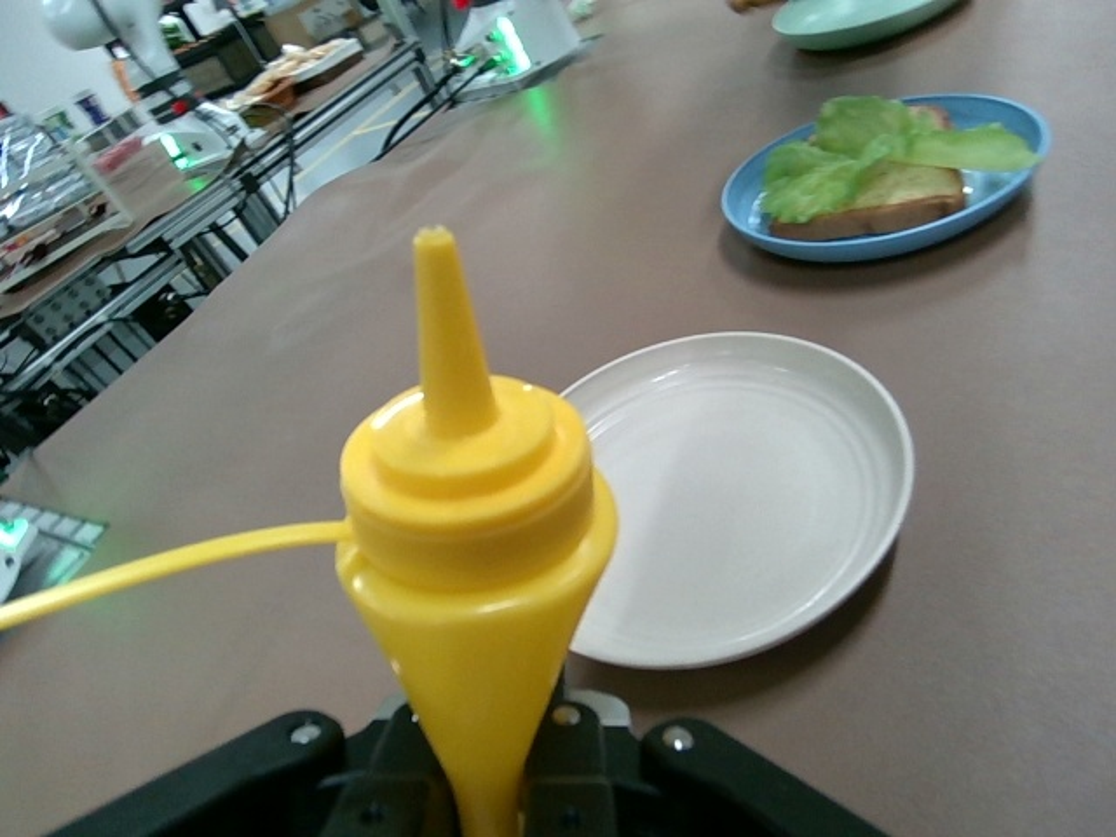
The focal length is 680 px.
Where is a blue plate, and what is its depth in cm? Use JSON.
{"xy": [989, 190], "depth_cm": 40.9}
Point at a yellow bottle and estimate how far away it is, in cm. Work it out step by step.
Pixel: (482, 513)
Edge pixels: (344, 496), (598, 580)
Span in the image = sqrt((598 - 344)^2 + (580 - 496)^2) = 268 px
Real span ≈ 3.8 cm
Depth = focal length * real span / span in the image = 680 * 3.8 / 268 = 9.6 cm
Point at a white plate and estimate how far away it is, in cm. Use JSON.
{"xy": [754, 454], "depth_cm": 33.6}
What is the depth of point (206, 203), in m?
1.48
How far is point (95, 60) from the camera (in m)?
1.89
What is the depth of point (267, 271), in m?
0.84
